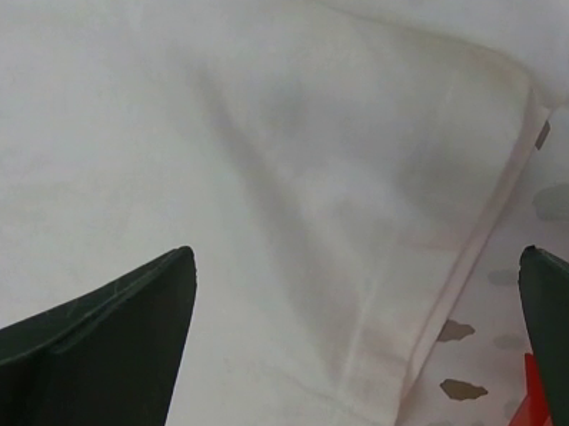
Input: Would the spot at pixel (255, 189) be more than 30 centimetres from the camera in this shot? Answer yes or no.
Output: No.
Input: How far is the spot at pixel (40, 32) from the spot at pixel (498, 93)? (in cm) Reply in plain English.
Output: A string stretched from the spot at pixel (40, 32) to the spot at pixel (498, 93) would measure 17.2 centimetres.
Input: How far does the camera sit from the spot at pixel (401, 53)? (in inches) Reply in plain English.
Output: The z-distance from the camera to the spot at pixel (401, 53) is 7.2 inches.
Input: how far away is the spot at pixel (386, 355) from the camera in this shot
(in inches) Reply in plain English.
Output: Looking through the camera, the spot at pixel (386, 355) is about 9.2 inches away.
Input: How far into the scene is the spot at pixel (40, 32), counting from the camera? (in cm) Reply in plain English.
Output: The depth of the spot at pixel (40, 32) is 22.5 centimetres.
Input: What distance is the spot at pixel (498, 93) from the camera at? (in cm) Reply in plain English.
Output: The distance between the lens and the spot at pixel (498, 93) is 17.7 centimetres.
